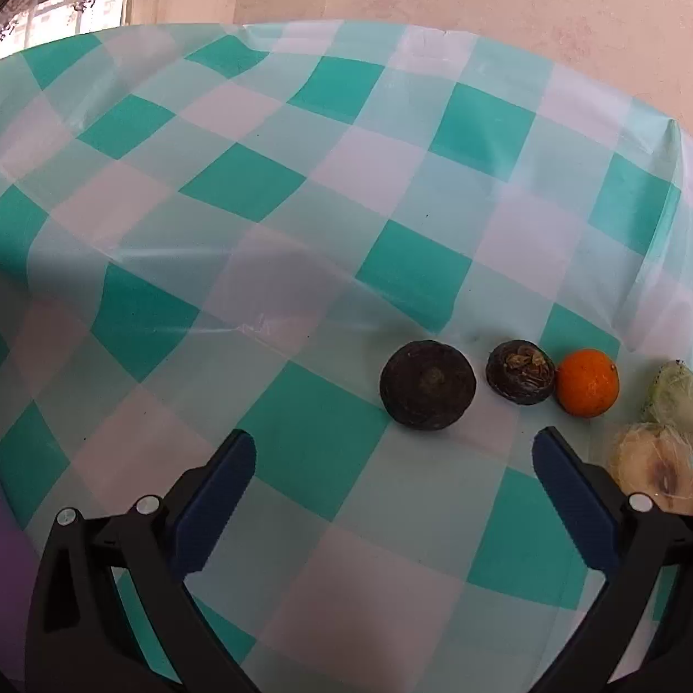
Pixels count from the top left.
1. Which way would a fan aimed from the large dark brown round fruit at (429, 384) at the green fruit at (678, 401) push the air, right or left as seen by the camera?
right
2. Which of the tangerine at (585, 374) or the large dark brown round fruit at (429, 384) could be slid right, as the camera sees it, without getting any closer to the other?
the tangerine
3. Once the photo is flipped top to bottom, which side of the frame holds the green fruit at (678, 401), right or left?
right
